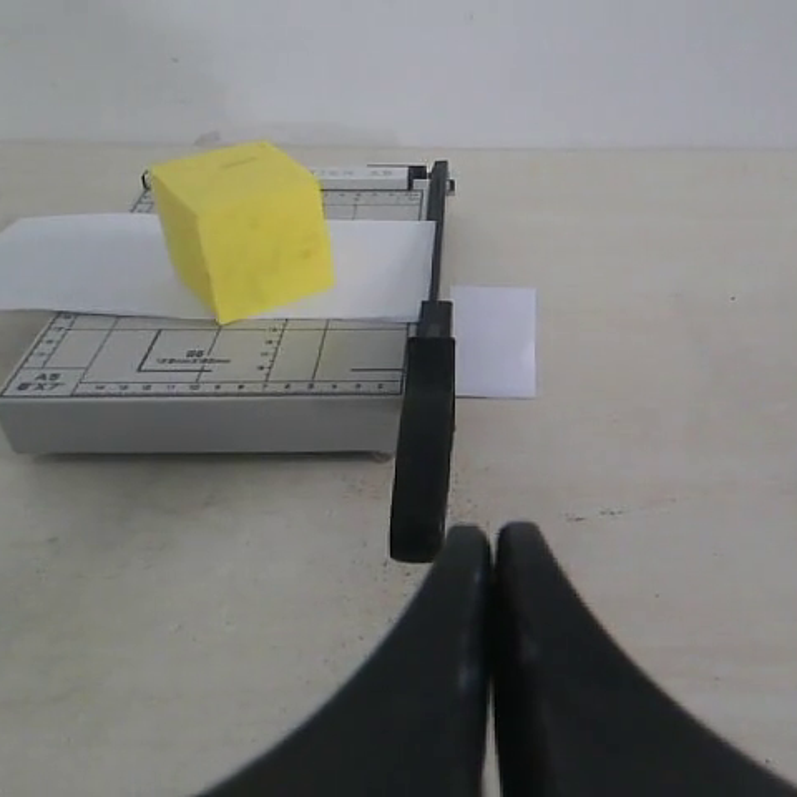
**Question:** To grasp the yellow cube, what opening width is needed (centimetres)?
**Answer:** 8.2

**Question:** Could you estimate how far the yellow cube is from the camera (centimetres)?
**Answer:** 37.1

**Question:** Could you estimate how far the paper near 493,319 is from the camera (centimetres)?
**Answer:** 47.0

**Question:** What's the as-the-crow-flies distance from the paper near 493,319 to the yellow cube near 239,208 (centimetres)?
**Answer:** 15.7

